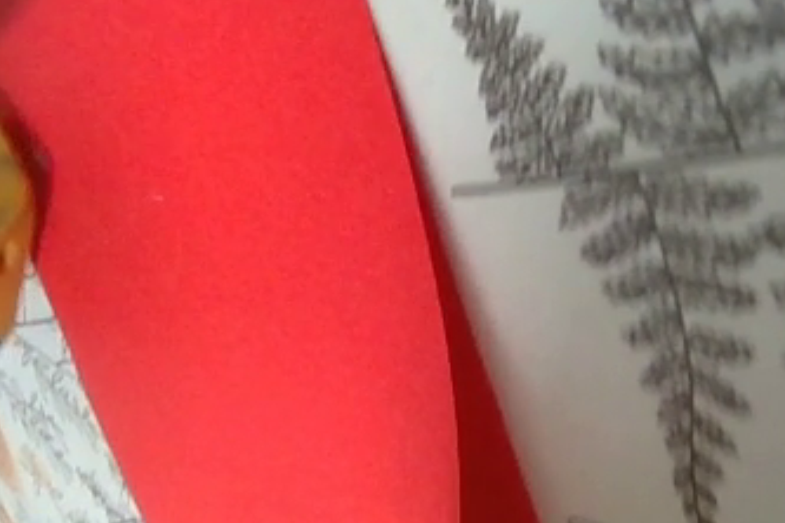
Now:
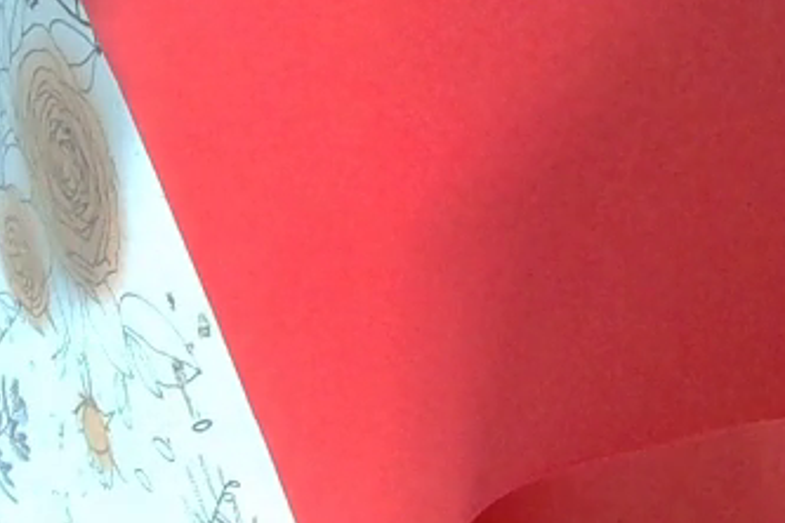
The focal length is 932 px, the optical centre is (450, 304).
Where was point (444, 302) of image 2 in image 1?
out of view
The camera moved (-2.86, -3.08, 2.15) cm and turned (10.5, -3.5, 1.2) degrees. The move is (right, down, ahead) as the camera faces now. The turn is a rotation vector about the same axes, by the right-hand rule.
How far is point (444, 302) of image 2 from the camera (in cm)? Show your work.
In image 1: out of view, so can't triangulate
Estimated depth ≈ 8.4 cm
